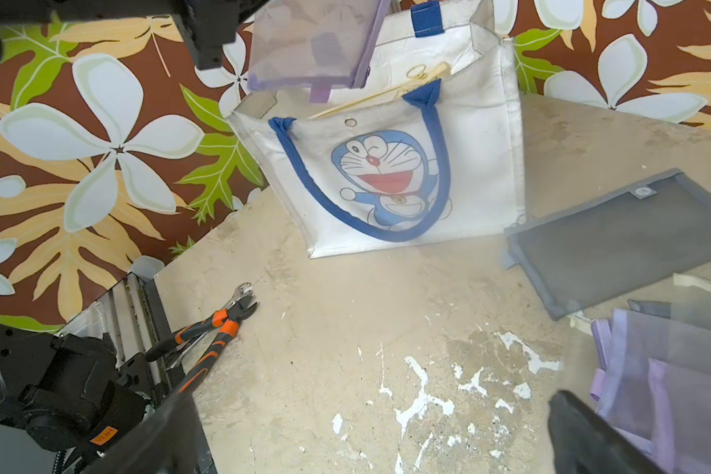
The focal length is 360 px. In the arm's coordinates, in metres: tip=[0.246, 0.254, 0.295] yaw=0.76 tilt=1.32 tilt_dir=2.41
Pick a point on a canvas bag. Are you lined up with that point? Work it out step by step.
Canvas bag: pixel (406, 170)
Going straight down, the gripper lands: below the image
Error right in the image ≈ -0.007 m
Error up in the image ≈ 0.299 m
Image right, in the arm's axes = (cos(yaw), sin(yaw)) = (cos(0.76), sin(0.76)) = (0.725, 0.689)
Image up, in the arm's axes = (-sin(yaw), cos(yaw)) = (-0.689, 0.725)
Move = error right × image right + error up × image up = -0.007 × (0.725, 0.689) + 0.299 × (-0.689, 0.725) = (-0.211, 0.212) m
Goal = tip + move = (0.246, 0.254) + (-0.211, 0.212) = (0.035, 0.466) m
Length of the move = √((-0.211)² + 0.212²) = 0.299 m
Lined up (within 0.02 m)? 0.299 ≥ 0.02, so no
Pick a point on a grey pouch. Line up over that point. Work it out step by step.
Grey pouch: pixel (595, 252)
Going straight down, the gripper lands: below the image
Error right in the image ≈ 0.181 m
Error up in the image ≈ 0.239 m
Image right, in the arm's axes = (cos(yaw), sin(yaw)) = (cos(0.76), sin(0.76)) = (0.725, 0.689)
Image up, in the arm's axes = (-sin(yaw), cos(yaw)) = (-0.689, 0.725)
Move = error right × image right + error up × image up = 0.181 × (0.725, 0.689) + 0.239 × (-0.689, 0.725) = (-0.033, 0.298) m
Goal = tip + move = (0.246, 0.254) + (-0.033, 0.298) = (0.213, 0.552) m
Length of the move = √((-0.033)² + 0.298²) = 0.300 m
Already lined up (within 0.02 m)? 0.300 ≥ 0.02, so no
